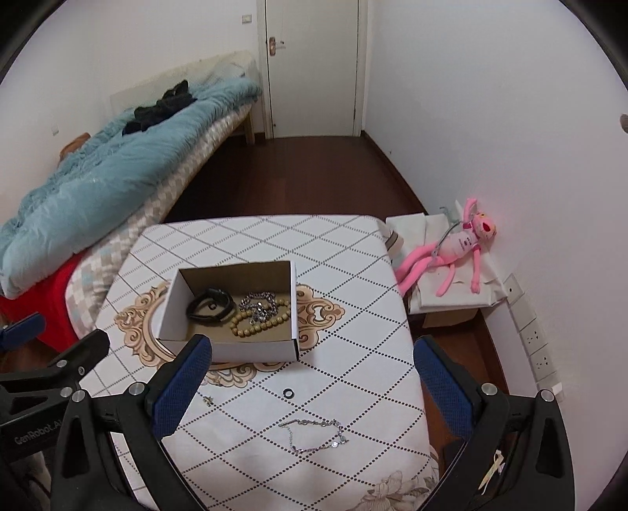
**Could you work out the distance between the surface at (109, 219) and the surface at (331, 169)?
[a] 57.3 inches [b] 86.1 inches**
[a]

**Tell which is farther away: the surface at (331, 169) or the surface at (251, 418).
[a] the surface at (251, 418) [b] the surface at (331, 169)**
[b]

**What's the distance from my viewpoint to the surface at (184, 84)?
[a] 99.0 inches [b] 69.6 inches [c] 34.4 inches [d] 48.9 inches**
[d]

**Tell me if the surface at (109, 219) is farther away than the surface at (225, 460).
[a] Yes [b] No**
[a]

**depth check: the surface at (336, 286) vs the surface at (152, 223), which is farther
[a] the surface at (336, 286) [b] the surface at (152, 223)**
[b]

